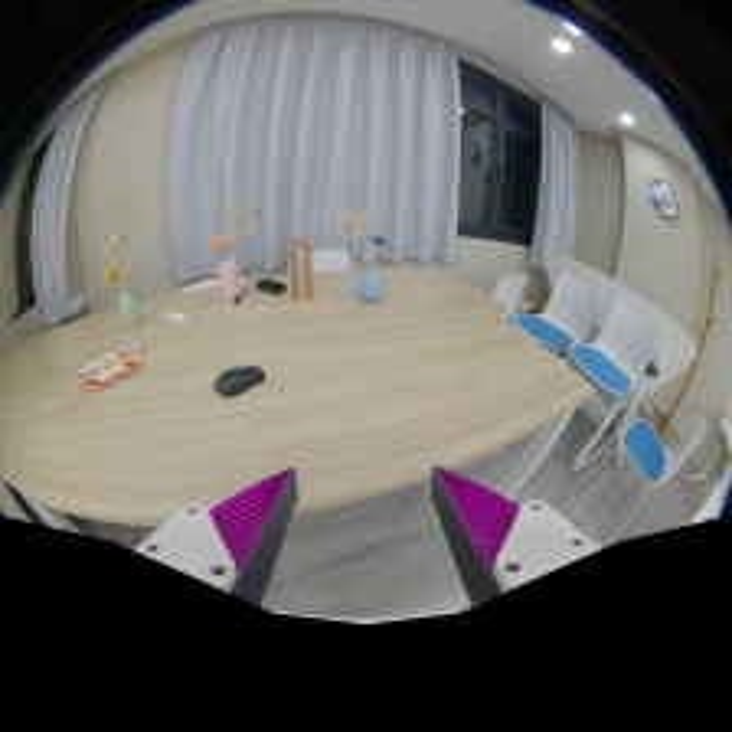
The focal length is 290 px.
The image puts the tan box at pixel column 302, row 269 at a depth of 33.2 inches.
The image puts the spot at column 514, row 432 at a depth of 19.1 inches.
The image puts the blue cup at pixel column 370, row 285 at a depth of 34.5 inches.
The image puts the dark little mouse at pixel column 240, row 380 at a depth of 20.3 inches.
The image puts the spot at column 495, row 276 at a depth of 85.0 inches.
The image puts the desk at pixel column 393, row 410 at a depth of 20.3 inches.
In the depth comparison of the spot at column 142, row 325 and the spot at column 439, row 276, the closer one is the spot at column 142, row 325.
